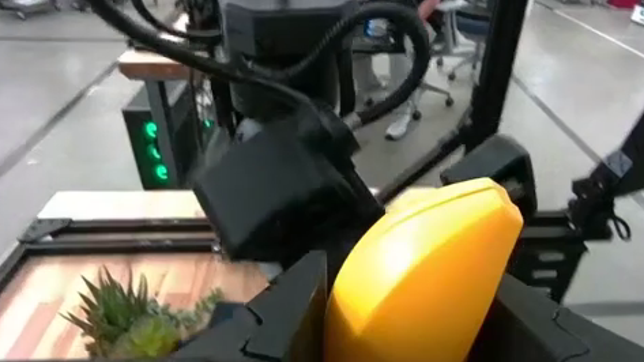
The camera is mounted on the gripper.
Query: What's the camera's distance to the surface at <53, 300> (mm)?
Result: 679 millimeters
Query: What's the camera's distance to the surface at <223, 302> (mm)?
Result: 662 millimeters
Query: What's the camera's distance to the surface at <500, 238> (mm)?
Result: 76 millimeters
